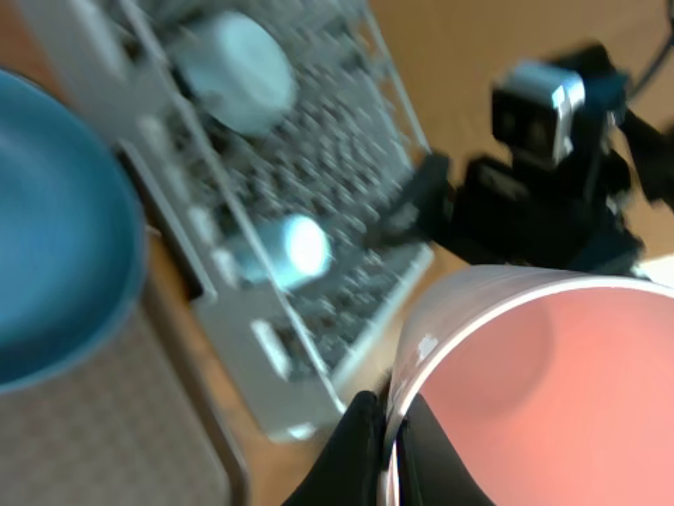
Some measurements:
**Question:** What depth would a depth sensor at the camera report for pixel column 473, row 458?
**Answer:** 135mm.

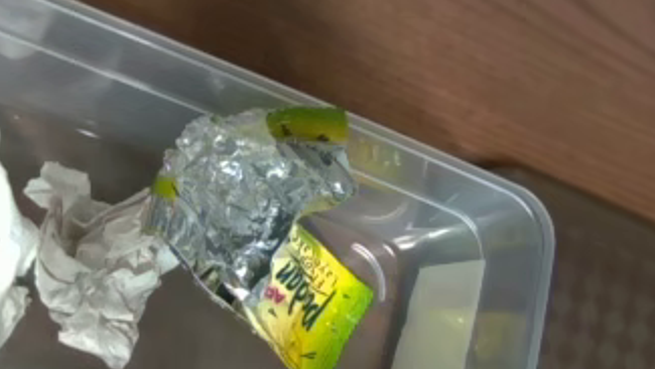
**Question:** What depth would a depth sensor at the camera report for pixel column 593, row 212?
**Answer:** 374mm.

